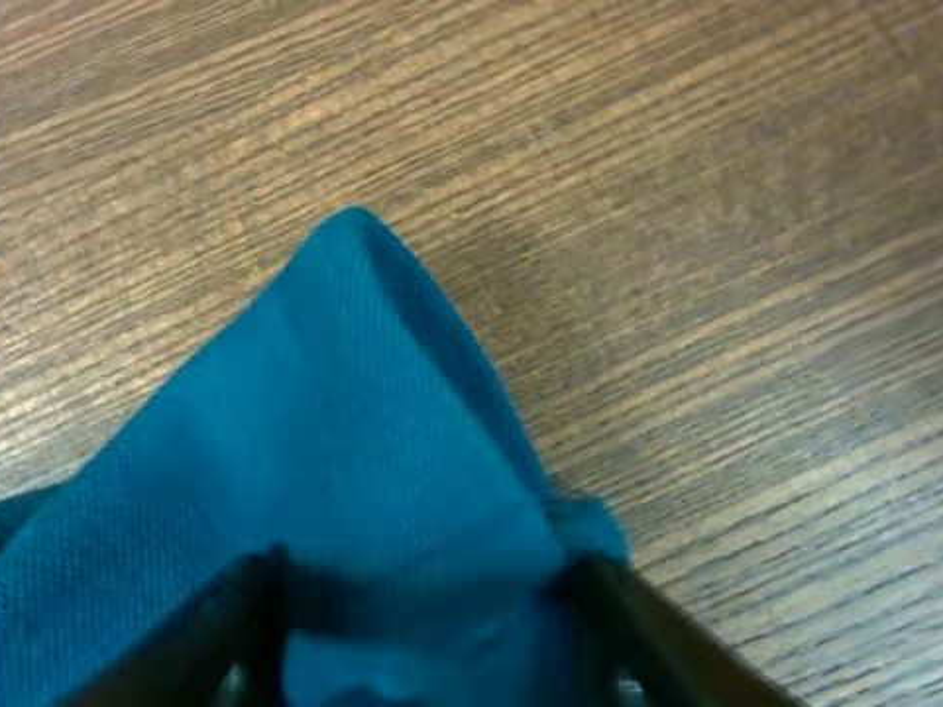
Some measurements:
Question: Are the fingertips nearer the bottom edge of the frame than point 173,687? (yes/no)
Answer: no

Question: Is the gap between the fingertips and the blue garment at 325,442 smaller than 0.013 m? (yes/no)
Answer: no

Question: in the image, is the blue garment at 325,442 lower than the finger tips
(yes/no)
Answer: no

